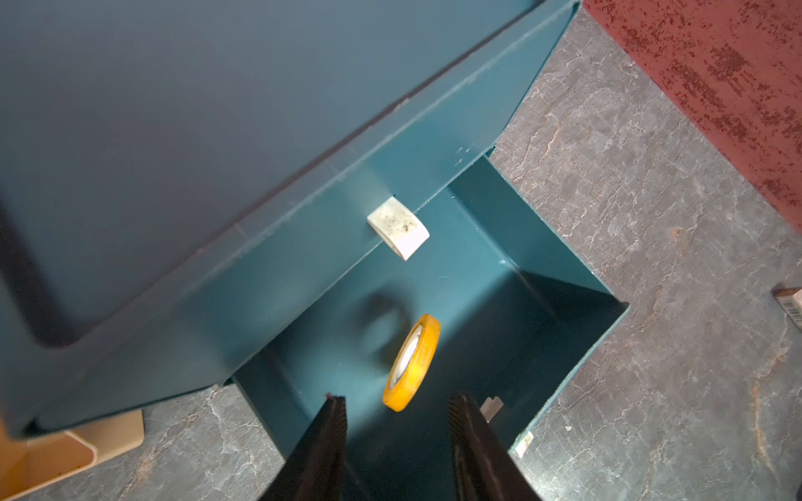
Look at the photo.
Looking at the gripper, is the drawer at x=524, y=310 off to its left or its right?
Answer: Right
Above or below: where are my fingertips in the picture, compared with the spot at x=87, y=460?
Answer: Above
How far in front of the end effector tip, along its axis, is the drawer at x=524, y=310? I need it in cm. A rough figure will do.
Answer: Around 11 centimetres
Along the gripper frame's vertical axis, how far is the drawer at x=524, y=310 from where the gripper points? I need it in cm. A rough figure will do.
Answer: Down 5 centimetres
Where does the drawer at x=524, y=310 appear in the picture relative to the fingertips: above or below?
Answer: Above
